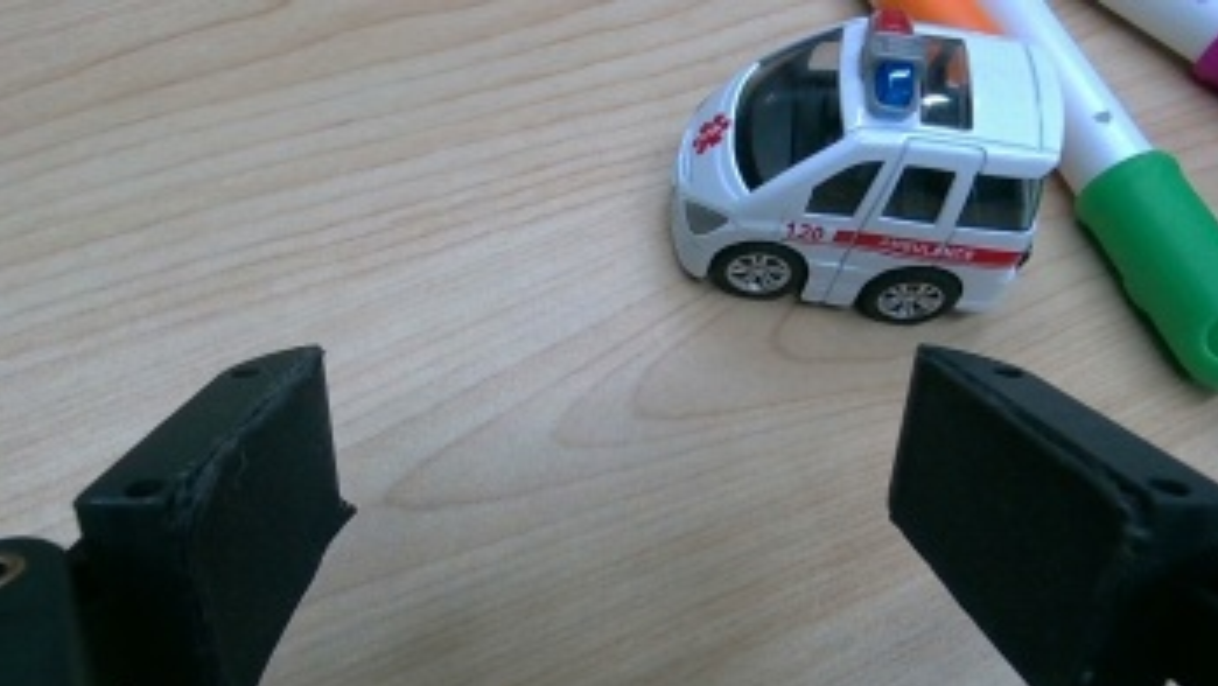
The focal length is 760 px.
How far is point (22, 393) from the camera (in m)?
0.14
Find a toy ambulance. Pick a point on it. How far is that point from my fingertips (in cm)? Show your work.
Where the fingertips would meet: at (604, 386), depth ≈ 10.8 cm
Toy ambulance: at (873, 148), depth ≈ 11.8 cm
Ahead = object depth - fingertip depth = 11.8 - 10.8 = 1.0 cm
Right of the fingertips ≈ 4.3 cm
Down from the fingertips ≈ -3.8 cm
Total distance = sqrt(ahead^2 + right^2 + down^2) = sqrt(1.0^2 + 4.3^2 + (-3.8)^2) = 5.8 cm
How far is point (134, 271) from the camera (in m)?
0.15
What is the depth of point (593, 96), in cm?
17.1
